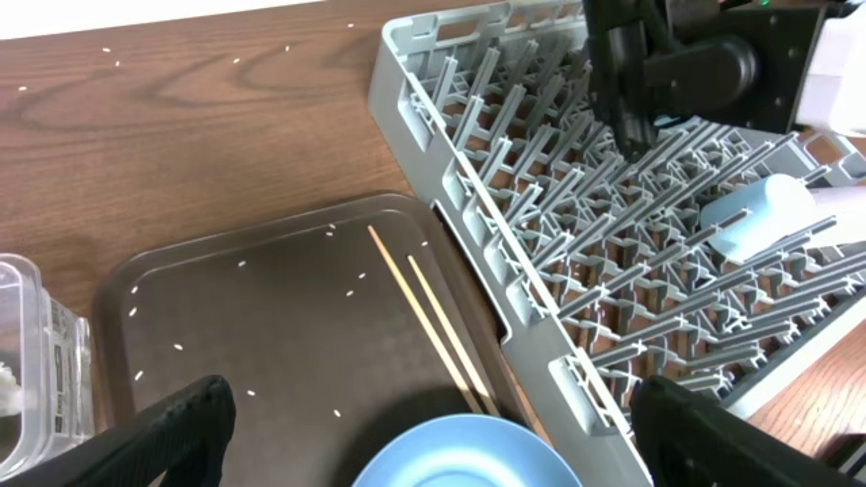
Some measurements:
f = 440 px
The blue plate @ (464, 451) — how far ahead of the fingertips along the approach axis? 7 inches more.
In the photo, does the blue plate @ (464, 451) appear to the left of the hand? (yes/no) No.
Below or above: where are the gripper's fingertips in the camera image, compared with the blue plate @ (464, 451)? The gripper's fingertips appear above the blue plate @ (464, 451) in the camera image.
